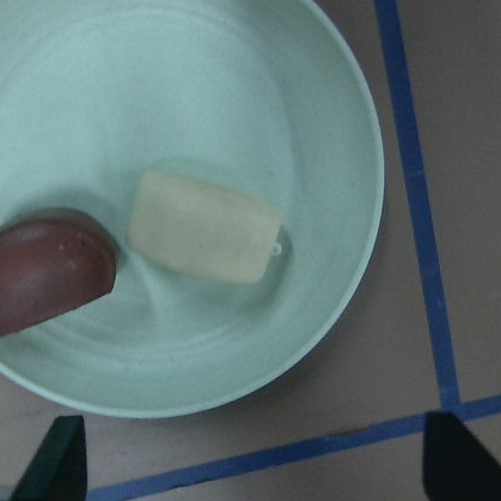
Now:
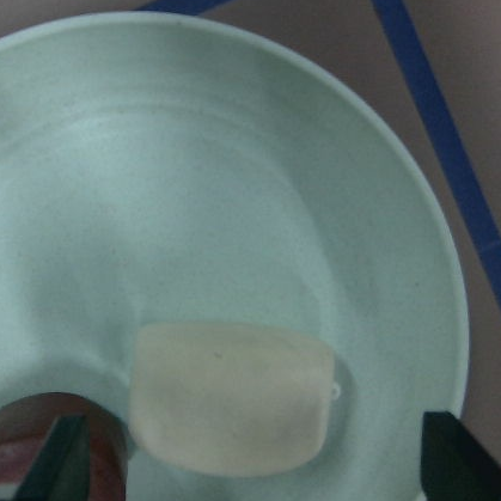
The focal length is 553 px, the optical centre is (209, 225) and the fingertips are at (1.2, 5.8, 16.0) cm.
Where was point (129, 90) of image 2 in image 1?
out of view
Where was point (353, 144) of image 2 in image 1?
[329, 70]
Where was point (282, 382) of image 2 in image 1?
[242, 217]
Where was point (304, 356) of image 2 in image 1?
[260, 208]
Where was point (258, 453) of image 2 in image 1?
[215, 262]
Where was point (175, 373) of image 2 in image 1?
[167, 200]
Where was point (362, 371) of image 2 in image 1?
[301, 245]
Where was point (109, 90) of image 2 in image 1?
out of view
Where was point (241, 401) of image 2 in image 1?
[210, 227]
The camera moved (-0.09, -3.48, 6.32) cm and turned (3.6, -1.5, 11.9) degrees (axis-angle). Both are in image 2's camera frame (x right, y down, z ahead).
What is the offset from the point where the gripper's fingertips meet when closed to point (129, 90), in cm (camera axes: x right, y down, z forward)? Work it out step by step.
Match in image 1: out of view, so can't triangulate
Estimated depth ≈ 17.5 cm
Right of the camera = (x - centre x) · depth / focal length = (129 - 209) · 17.5 / 553 = -2.5 cm
Down from the camera = (y - centre y) · depth / focal length = (90 - 225) · 17.5 / 553 = -4.3 cm
Offset = (right, down, depth) - fingertips = (-2.5, -4.3, 17.5) - (1.2, 5.8, 16.0) = (-3.7, -10.1, 1.5) cm
Between the fingers? no
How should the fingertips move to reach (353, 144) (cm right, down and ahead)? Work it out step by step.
Match in image 1: (329, 70)
Lens distortion: small
With the camera's turn undone = (329, 70) rotated by (-3.6, 1.5, -11.9) degrees = (311, 83)
Parallax in y = 83 - 144 = -61 px
Pixels from centre = 83 - 225 = -142 px
Depth = (focal length · move down - pixels from centre · move ahead) / parallax = (553 · (-3.48) - (-142) · 6.32) / (-61) = (-1924.44 - (-897.44)) / (-61) = -1027 / (-61) = 16.8 cm
Right of the camera = (x - centre x) · depth / focal length = (353 - 209) · 16.8 / 553 = 4.4 cm
Down from the camera = (y - centre y) · depth / focal length = (144 - 225) · 16.8 / 553 = -2.5 cm
Offset = (right, down, depth) - fingertips = (4.4, -2.5, 16.8) - (1.2, 5.8, 16.0) = (3.2, -8.3, 0.8) cm
Between the fingers? no
